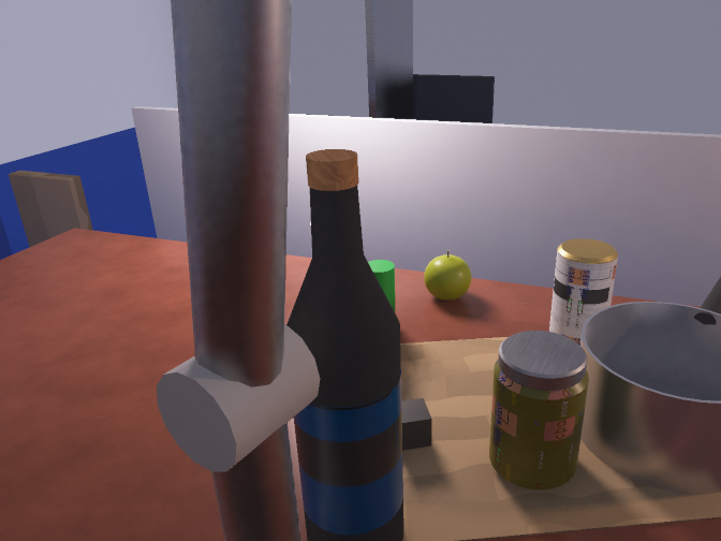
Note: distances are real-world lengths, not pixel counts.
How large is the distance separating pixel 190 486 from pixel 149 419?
0.117 m

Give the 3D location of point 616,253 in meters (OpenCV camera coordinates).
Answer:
(0.284, -0.018, 0.650)

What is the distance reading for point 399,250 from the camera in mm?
1167

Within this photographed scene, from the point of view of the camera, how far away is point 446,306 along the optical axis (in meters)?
0.813

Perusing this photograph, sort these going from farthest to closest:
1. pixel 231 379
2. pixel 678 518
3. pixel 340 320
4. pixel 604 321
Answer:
pixel 604 321
pixel 678 518
pixel 340 320
pixel 231 379

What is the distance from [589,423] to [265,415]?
350 mm

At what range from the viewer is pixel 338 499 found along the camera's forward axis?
1.352ft

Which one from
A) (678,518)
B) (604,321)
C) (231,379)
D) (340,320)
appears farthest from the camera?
(604,321)

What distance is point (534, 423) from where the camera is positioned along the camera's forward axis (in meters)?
0.469

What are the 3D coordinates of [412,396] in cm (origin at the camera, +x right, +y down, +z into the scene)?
(5.5, 13.3, 63.1)

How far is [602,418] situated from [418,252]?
66.7cm

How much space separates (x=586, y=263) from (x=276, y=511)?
0.439 meters

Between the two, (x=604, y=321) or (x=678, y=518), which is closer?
(x=678, y=518)

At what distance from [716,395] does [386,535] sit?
379mm

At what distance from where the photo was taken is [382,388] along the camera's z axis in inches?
15.12

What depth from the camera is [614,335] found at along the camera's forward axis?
1.990 feet

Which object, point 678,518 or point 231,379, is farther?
point 678,518

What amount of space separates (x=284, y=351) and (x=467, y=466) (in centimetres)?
28.5

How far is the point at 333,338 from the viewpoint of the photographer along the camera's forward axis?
36.4 cm

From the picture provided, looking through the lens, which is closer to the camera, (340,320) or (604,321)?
(340,320)

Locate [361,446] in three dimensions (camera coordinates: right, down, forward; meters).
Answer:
(0.000, 0.114, 0.393)

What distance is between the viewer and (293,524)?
1.179 ft

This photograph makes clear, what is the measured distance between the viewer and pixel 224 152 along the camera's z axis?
0.788ft
